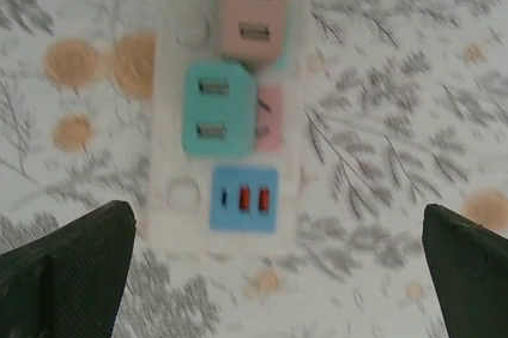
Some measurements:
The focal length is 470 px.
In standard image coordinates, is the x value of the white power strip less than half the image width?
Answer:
yes
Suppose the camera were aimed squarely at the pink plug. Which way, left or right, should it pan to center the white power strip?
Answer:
left
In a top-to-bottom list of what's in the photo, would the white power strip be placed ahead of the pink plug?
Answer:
no
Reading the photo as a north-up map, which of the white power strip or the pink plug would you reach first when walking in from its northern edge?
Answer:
the pink plug
